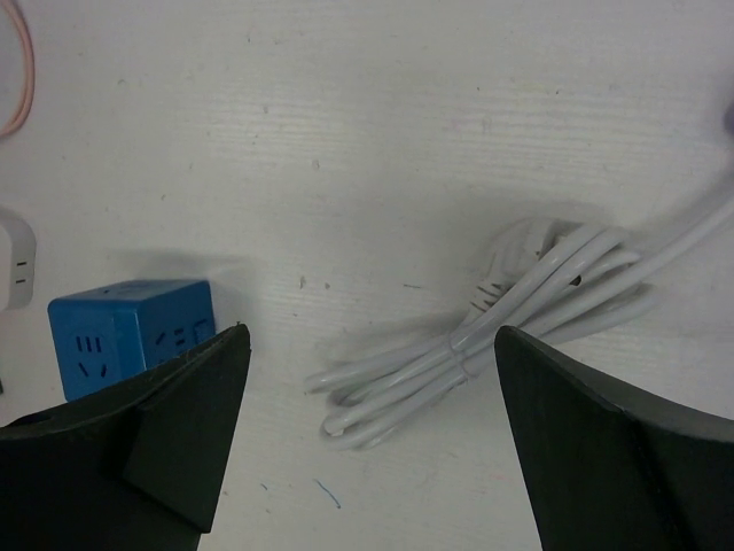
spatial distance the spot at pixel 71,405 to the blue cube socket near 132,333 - 15.4 cm
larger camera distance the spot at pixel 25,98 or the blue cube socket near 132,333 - the spot at pixel 25,98
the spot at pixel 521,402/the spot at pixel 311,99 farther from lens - the spot at pixel 311,99
